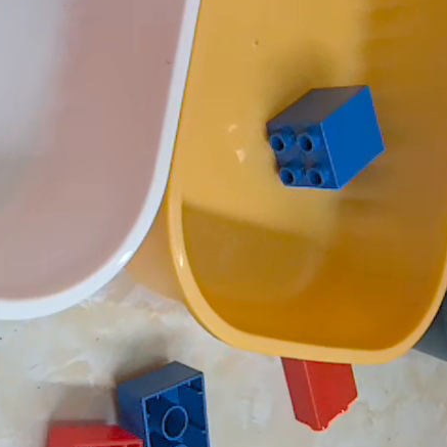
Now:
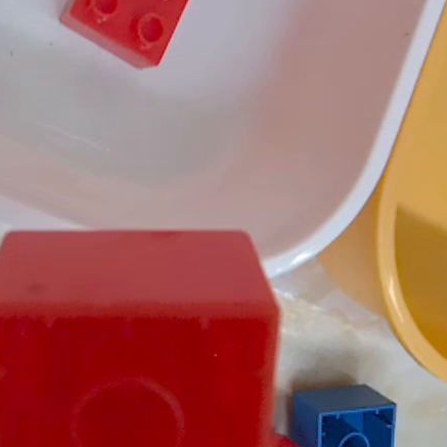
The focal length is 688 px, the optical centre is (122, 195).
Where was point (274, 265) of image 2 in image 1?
[89, 285]
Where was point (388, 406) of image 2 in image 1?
[196, 376]
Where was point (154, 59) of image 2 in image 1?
out of view
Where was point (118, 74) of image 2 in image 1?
out of view
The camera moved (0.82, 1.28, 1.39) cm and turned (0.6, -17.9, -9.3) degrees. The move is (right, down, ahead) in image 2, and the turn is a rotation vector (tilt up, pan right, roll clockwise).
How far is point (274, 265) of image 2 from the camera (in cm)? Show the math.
Match in image 1: (89, 285)
Lens distortion: small, but non-square pixels can throw off triangulation
Depth ≈ 18.1 cm
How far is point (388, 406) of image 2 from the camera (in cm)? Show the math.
Match in image 1: (196, 376)
Lens distortion: small, but non-square pixels can throw off triangulation
Depth ≈ 24.8 cm
